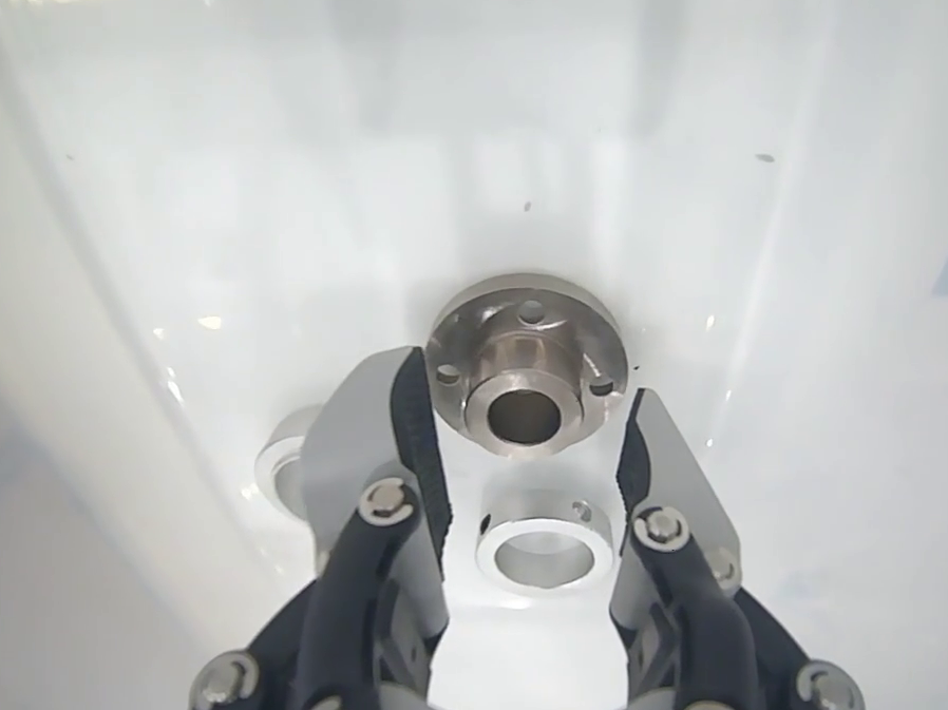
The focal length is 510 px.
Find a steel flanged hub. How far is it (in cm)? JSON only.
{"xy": [522, 376], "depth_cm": 12.1}
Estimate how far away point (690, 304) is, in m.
0.132
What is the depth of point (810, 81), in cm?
9.9
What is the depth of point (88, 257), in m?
0.130
